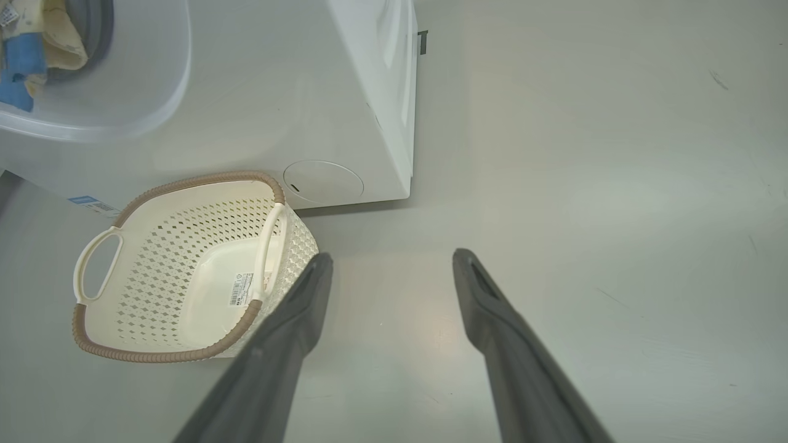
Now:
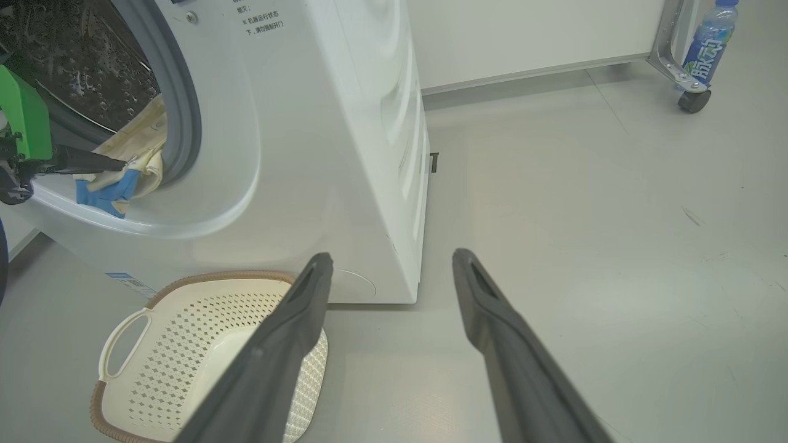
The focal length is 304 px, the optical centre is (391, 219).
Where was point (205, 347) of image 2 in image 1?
[192, 265]
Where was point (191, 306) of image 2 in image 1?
[165, 223]
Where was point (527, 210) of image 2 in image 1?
[533, 88]
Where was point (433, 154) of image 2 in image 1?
[421, 32]
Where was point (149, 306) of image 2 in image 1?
[117, 225]
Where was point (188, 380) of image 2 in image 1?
[179, 299]
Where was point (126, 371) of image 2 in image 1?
[106, 293]
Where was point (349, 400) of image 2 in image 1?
[346, 300]
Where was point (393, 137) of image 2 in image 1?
out of view
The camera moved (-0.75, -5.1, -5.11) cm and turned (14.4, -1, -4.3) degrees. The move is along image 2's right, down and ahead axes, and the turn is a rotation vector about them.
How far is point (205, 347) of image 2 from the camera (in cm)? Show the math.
Same point in image 1: (192, 265)
Lens distortion: small
With the camera's turn undone = (192, 265) rotated by (-14.4, 1, 4.3) degrees = (181, 331)
Shift in x = 181 − 205 = -24 px
Pixels from centre = 181 − 391 = -210 px
Depth = (focal length × move right − pixels from centre × move ahead) / shift = (304 × (-0.75) − (-210) × (-5.11)) / (-24) = (-228 − 1073.1) / (-24) = -1301.1 / (-24) = 54.2 cm
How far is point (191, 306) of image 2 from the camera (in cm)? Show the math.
Same point in image 1: (165, 223)
Lens distortion: small
With the camera's turn undone = (165, 223) rotated by (-14.4, 1, 4.3) degrees = (164, 283)
Shift in x = 164 − 191 = -27 px
Pixels from centre = 164 − 391 = -227 px
Depth = (focal length × move right − pixels from centre × move ahead) / shift = (304 × (-0.75) − (-227) × (-5.11)) / (-27) = (-228 − 1159.97) / (-27) = -1387.97 / (-27) = 51.4 cm
